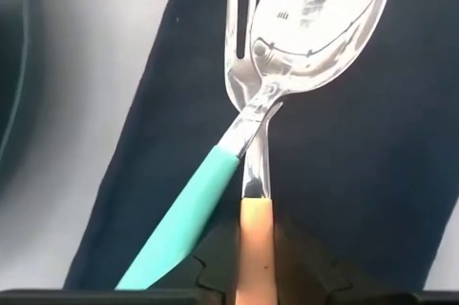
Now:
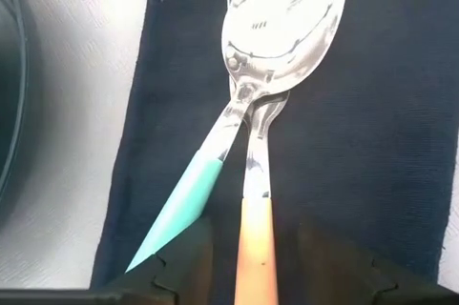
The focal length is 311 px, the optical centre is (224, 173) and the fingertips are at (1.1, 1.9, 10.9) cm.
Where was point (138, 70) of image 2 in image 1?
[146, 77]
